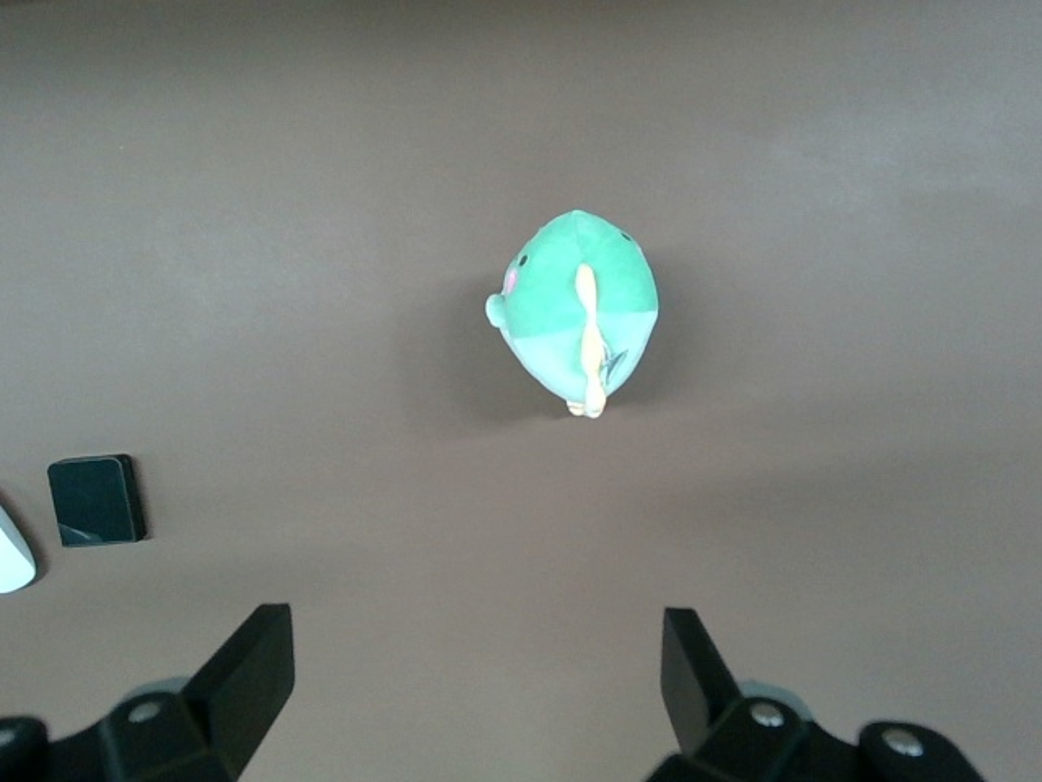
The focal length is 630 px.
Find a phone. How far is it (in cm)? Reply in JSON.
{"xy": [95, 499], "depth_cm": 58.6}
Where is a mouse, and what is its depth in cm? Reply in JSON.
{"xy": [12, 554], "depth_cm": 59.0}
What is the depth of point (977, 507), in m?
0.585
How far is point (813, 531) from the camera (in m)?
0.591
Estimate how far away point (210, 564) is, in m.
0.607
